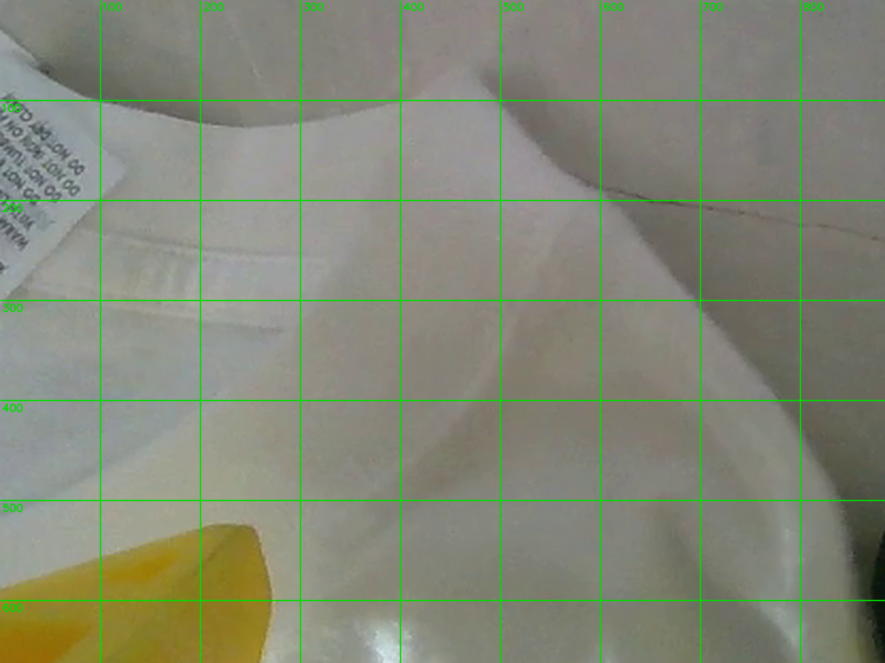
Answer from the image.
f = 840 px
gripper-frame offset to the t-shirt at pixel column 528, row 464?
left by 0.5 centimetres, up by 0.6 centimetres, forward by 1.0 centimetres

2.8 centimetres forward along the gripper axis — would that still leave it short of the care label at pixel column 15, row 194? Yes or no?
yes

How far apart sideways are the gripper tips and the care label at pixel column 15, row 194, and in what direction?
left by 8.8 centimetres

